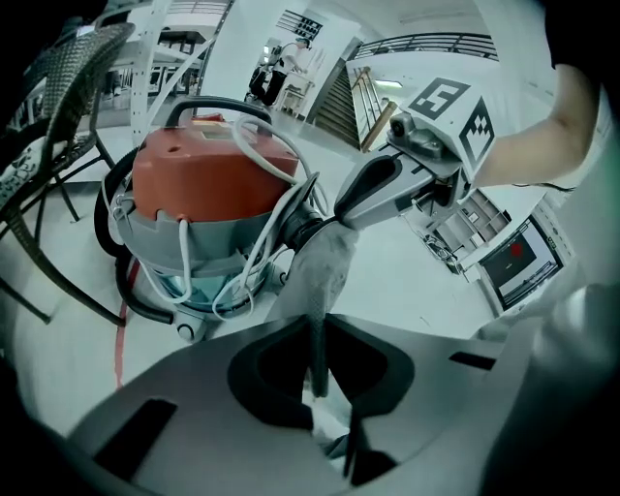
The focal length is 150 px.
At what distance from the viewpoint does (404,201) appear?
0.431ft

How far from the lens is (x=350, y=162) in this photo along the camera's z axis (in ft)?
3.799

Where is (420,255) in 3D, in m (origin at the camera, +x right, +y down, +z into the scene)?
(1.216, 0.101, 1.399)

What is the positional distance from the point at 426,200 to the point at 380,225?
4.185 feet

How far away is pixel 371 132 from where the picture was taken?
2.557 m

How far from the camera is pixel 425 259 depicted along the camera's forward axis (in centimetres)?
140.7

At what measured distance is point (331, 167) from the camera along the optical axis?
1137 mm

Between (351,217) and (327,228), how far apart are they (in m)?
0.029

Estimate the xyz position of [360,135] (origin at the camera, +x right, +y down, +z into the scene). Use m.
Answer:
(1.174, -2.614, 2.864)

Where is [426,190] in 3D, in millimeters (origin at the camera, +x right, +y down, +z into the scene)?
(125, -61, 129)

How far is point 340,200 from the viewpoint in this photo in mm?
169

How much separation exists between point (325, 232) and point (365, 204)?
53mm

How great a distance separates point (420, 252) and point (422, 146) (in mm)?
1774

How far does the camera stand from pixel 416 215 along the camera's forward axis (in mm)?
2033

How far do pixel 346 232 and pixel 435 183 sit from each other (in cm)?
11.1

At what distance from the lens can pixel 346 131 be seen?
8.775 ft

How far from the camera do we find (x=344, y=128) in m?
2.646
